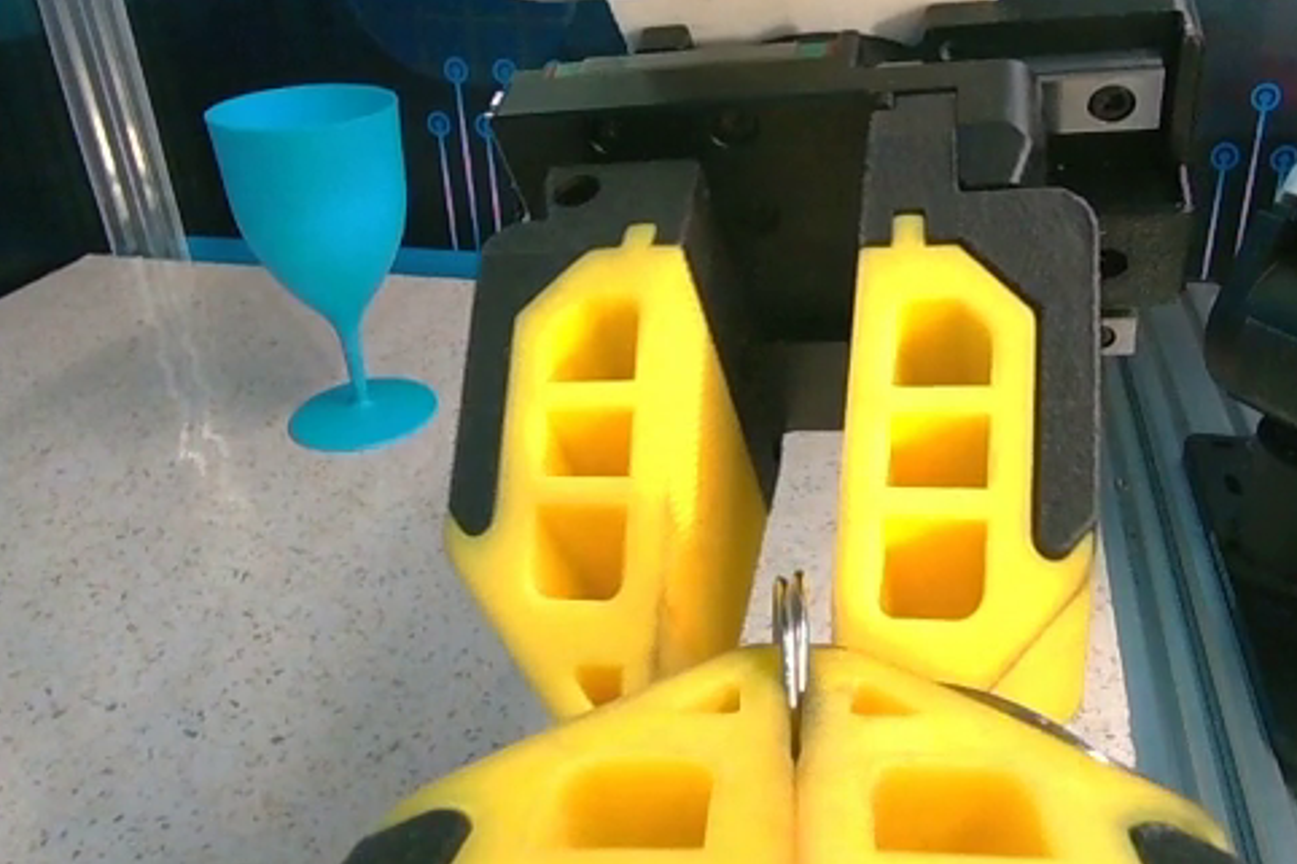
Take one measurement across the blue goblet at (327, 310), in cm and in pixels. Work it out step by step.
Real size ≈ 18.3 cm
Opposite edges: (299, 86), (345, 452)
Apparent size = √((345 − 299)² + (452 − 86)²) = 369 px
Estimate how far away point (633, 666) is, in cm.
10.5
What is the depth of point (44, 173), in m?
0.738
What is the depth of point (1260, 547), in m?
0.407
